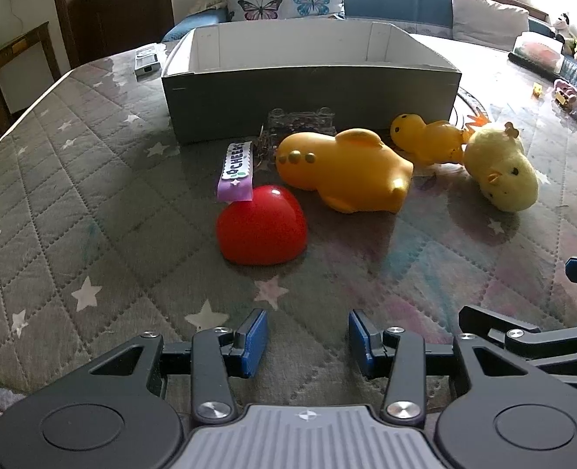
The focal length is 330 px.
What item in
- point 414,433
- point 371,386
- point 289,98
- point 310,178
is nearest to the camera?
point 414,433

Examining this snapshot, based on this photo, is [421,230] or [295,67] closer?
[421,230]

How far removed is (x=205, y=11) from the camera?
4.454 feet

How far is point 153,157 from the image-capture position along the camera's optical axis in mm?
283

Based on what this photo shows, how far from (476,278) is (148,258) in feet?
0.717

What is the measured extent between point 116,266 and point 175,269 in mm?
47

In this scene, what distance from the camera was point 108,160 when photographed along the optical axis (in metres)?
0.286

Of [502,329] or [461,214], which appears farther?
[461,214]

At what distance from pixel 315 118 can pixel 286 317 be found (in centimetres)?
16.6

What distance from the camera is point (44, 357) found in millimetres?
156

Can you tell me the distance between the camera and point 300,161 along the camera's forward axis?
0.674 feet

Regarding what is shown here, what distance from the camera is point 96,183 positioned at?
264 mm

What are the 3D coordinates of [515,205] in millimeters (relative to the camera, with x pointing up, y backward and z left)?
(22, -193, -163)

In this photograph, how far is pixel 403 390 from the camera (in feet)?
0.221

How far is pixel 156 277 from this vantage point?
19.6 centimetres

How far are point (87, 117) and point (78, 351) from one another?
0.342 meters

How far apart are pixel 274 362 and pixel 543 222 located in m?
0.246

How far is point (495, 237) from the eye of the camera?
0.208 meters

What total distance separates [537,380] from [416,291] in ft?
0.420

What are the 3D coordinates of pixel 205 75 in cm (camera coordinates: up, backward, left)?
(13.0, -23.8, 7.0)

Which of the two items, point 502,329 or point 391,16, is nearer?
point 502,329

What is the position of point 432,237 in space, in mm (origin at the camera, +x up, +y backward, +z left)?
(-2, -210, -100)

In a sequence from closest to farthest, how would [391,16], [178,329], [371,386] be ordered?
[371,386]
[178,329]
[391,16]
